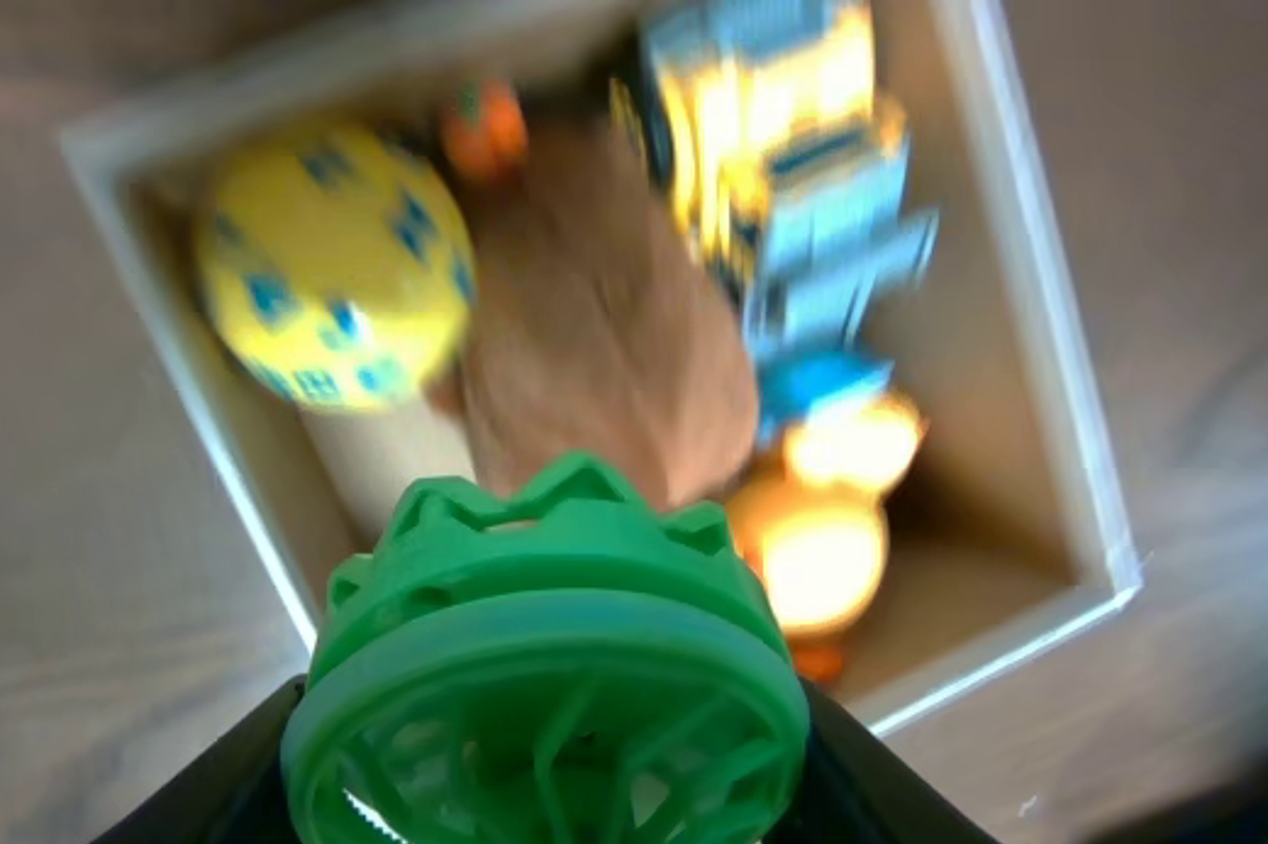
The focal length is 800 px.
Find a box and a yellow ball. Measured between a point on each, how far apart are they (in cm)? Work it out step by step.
Box: at (1013, 569), depth ≈ 23.7 cm
Yellow ball: at (337, 267), depth ≈ 16.7 cm
Offset across the image ≈ 20.0 cm
Depth offset = 23.7 - 16.7 = 7.0 cm
Distance = sqrt(offset across the image^2 + depth offset^2) = sqrt(20.0^2 + 7.0^2) = 21.2 cm
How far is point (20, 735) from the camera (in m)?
0.253
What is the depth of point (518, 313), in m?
0.193
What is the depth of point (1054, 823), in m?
0.339
